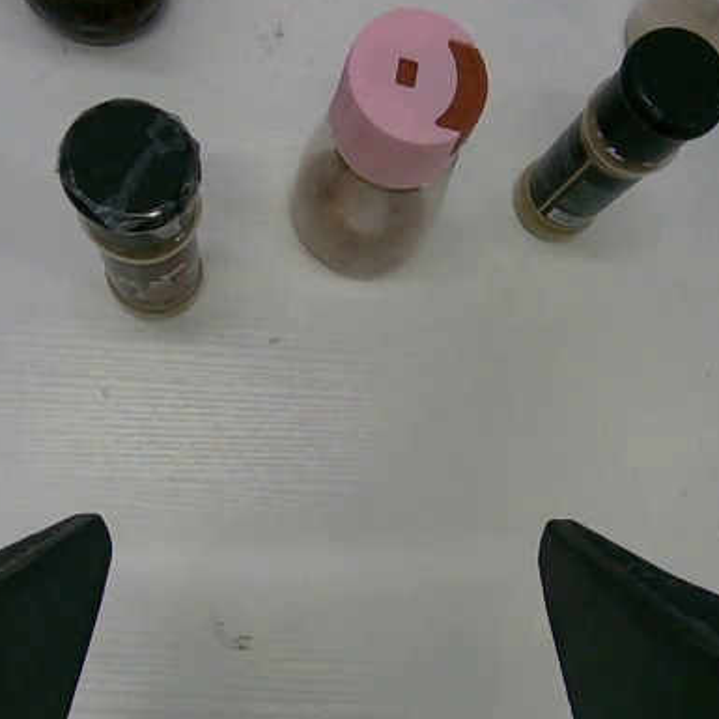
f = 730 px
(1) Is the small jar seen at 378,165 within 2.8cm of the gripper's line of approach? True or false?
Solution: true
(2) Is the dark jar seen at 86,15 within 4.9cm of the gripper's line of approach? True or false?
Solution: false
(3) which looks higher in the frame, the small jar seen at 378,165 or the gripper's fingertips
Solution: In the frame, the small jar seen at 378,165 appears higher than the gripper's fingertips.
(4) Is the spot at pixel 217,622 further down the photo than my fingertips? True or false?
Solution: True.
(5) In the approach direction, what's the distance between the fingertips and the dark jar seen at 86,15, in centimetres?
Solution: The dark jar seen at 86,15: 24.2cm.
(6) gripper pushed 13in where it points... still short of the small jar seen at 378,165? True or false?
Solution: false
